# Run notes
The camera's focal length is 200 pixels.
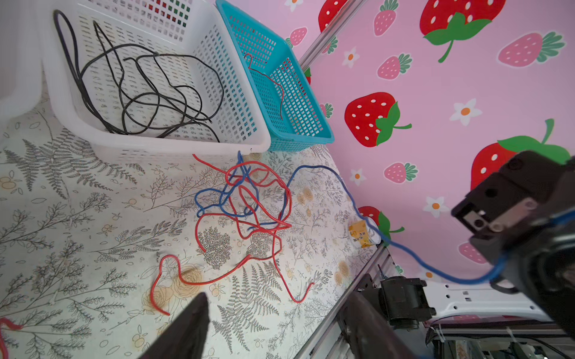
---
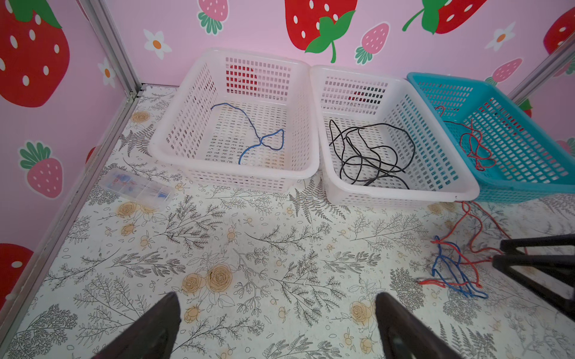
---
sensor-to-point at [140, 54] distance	20.5 inches
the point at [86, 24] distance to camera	17.2 inches
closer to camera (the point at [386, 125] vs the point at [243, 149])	The point at [243, 149]
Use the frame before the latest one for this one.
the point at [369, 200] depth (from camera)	29.5 inches
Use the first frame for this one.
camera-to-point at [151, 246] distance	10.6 inches
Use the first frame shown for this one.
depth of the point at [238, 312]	12.0 inches
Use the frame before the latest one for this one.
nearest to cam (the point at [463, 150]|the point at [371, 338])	The point at [371, 338]
